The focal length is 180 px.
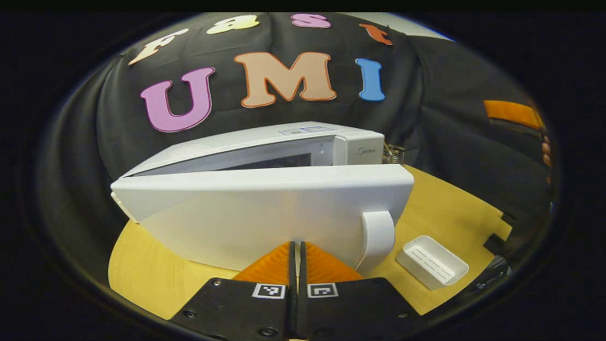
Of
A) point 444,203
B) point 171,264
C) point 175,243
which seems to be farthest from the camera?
point 444,203

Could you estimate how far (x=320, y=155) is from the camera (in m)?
0.257

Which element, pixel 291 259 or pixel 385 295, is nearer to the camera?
pixel 385 295

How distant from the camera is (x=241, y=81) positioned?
0.488m

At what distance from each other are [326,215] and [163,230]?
0.641 feet

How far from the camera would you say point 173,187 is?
0.376 feet

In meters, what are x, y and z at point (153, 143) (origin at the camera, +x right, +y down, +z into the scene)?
(-0.548, -0.127, 0.457)

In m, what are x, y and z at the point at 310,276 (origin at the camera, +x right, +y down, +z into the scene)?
(0.005, 0.073, 0.087)

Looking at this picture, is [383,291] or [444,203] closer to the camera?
[383,291]

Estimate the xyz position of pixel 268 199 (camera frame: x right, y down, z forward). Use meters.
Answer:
(-0.024, 0.023, 0.120)

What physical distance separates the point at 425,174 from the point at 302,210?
64.6 cm

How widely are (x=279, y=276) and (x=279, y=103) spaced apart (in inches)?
23.34

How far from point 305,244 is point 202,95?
59.1 cm

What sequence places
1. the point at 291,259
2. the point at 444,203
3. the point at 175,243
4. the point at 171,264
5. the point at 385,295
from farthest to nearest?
the point at 444,203 → the point at 171,264 → the point at 175,243 → the point at 291,259 → the point at 385,295

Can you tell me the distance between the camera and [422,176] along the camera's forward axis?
1.789 feet

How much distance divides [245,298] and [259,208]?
3.03 inches

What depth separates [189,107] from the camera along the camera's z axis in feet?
1.534

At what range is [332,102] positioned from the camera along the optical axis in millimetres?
626

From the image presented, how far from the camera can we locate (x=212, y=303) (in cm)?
4.8

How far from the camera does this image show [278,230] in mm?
139

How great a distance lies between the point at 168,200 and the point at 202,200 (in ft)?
0.136

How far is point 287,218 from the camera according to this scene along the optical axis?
13.0 centimetres

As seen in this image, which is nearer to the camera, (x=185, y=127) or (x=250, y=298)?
(x=250, y=298)
